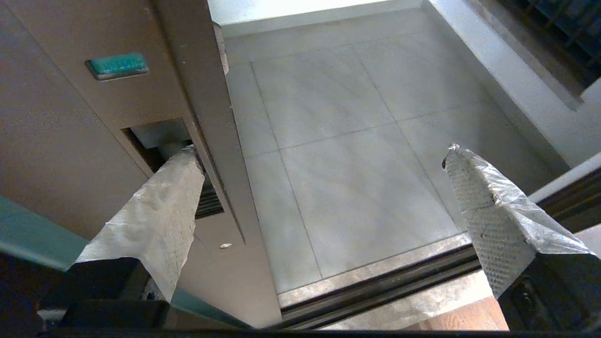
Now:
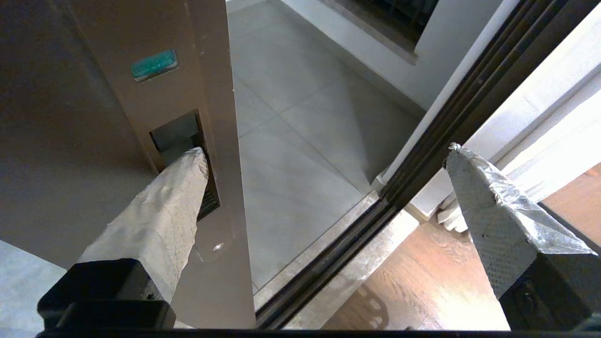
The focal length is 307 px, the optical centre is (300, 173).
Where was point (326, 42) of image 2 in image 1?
[472, 62]
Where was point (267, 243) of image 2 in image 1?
[344, 240]
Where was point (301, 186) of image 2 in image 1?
[396, 198]
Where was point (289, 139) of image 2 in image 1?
[399, 149]
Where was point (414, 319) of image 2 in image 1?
out of view
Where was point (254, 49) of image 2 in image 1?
[393, 52]
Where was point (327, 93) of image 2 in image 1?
[455, 115]
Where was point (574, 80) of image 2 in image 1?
out of view
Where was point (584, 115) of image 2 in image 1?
out of view
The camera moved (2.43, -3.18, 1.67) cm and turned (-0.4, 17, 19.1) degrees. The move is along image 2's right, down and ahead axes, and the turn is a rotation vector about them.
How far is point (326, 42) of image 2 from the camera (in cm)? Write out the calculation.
Match in image 1: (472, 62)
Lens distortion: small
Corrected for the turn = (472, 62) rotated by (0.4, -17, -19.1) degrees = (328, 38)
Disparity in y = 38 - 42 = -4 px, too small to triangulate
Depth by eye ~ 178.1 cm
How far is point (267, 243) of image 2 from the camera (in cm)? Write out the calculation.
Match in image 1: (344, 240)
Lens distortion: small
Corrected for the turn = (344, 240) rotated by (0.4, -17, -19.1) degrees = (273, 234)
Disparity in y = 234 - 243 = -9 px, too small to triangulate
Depth by eye ~ 122.5 cm
